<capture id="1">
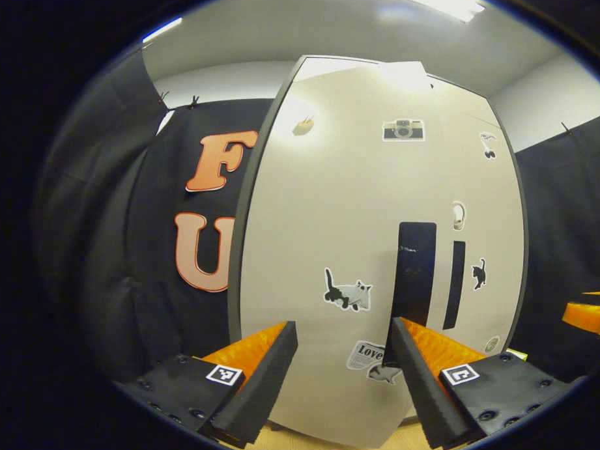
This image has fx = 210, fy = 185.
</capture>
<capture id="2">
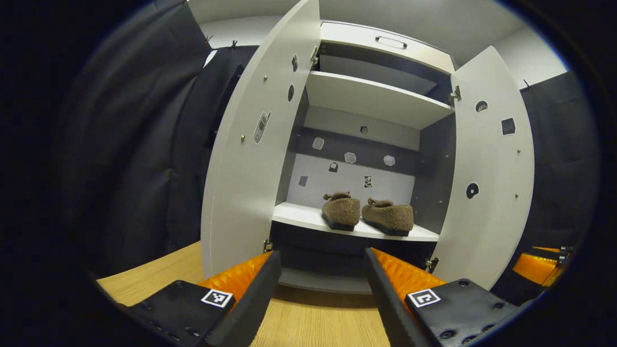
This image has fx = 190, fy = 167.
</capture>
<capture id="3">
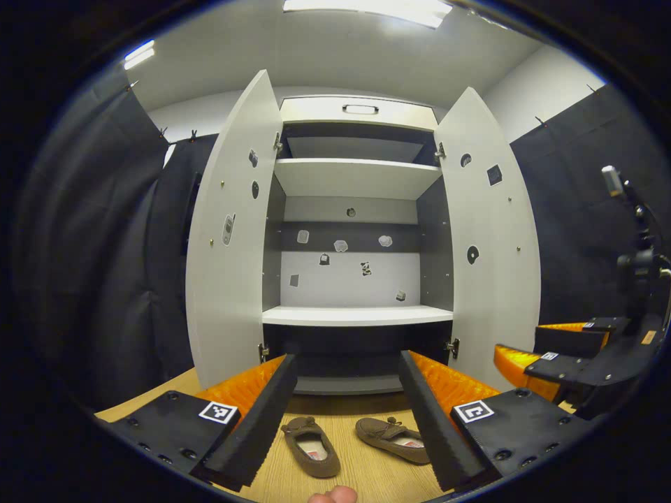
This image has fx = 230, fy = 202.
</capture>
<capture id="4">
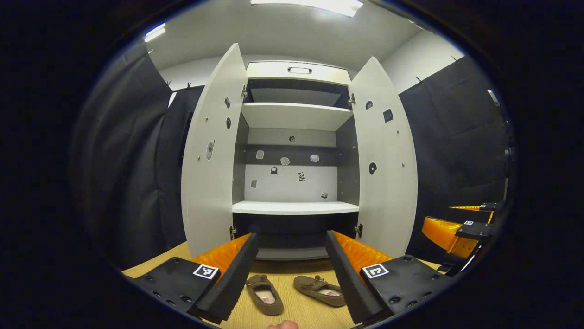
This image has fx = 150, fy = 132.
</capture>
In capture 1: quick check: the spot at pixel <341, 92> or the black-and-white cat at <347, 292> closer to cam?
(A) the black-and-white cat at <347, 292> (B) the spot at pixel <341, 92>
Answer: A
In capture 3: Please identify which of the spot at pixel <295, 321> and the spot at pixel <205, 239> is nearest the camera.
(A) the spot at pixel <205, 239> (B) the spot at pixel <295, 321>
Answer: A
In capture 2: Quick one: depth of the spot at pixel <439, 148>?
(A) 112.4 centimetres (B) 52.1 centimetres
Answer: B
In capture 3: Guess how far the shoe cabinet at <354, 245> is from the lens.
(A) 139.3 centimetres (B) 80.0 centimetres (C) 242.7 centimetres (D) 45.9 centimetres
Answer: B
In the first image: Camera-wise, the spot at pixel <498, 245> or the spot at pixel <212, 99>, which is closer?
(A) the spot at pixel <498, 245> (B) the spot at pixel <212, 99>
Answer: A
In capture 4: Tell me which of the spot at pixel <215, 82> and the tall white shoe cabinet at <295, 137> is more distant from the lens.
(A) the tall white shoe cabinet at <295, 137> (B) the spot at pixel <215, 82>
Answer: A
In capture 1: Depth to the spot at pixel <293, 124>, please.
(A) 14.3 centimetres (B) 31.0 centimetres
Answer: B
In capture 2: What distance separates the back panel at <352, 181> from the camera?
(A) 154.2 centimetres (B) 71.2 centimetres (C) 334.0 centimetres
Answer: B
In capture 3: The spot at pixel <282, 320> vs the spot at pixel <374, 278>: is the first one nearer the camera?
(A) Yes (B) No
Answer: A
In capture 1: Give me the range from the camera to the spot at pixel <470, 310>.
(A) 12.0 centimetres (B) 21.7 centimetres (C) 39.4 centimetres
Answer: B
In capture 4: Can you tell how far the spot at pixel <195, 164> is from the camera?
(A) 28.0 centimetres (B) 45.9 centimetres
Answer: A
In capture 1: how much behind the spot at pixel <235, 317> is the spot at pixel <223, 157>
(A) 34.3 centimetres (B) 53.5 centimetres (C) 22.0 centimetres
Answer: B
